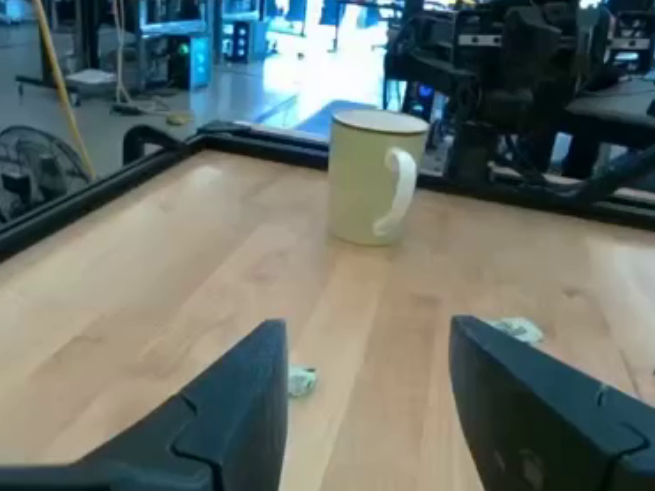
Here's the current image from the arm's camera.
<question>In this image, which is closer: the spot at pixel 184,25 or the spot at pixel 592,348?
[A] the spot at pixel 592,348
[B] the spot at pixel 184,25</question>
<answer>A</answer>
<question>Does the spot at pixel 352,294 fall at a range of less than 30 cm from the camera?
[A] Yes
[B] No</question>
<answer>B</answer>
<question>How much distance separates the camera from the spot at pixel 106,403?
[A] 33.0 cm
[B] 69.5 cm
[C] 15.6 cm
[D] 7.4 cm</question>
<answer>A</answer>
<question>depth of the spot at pixel 263,41
[A] 478.4 cm
[B] 982.6 cm
[C] 232.9 cm</question>
<answer>A</answer>
<question>what is distance of the spot at pixel 613,334 to the camera
[A] 46.9 cm
[B] 28.1 cm
[C] 78.3 cm</question>
<answer>A</answer>
<question>Depth to the spot at pixel 263,82, please.
[A] 118.6 cm
[B] 1004.2 cm
[C] 492.6 cm
[D] 241.7 cm</question>
<answer>C</answer>
<question>Not the pixel distance, the real one: how far is the spot at pixel 613,334 from the spot at pixel 263,82?
[A] 749.4 cm
[B] 476.5 cm
[C] 1178.6 cm
[D] 303.0 cm</question>
<answer>B</answer>
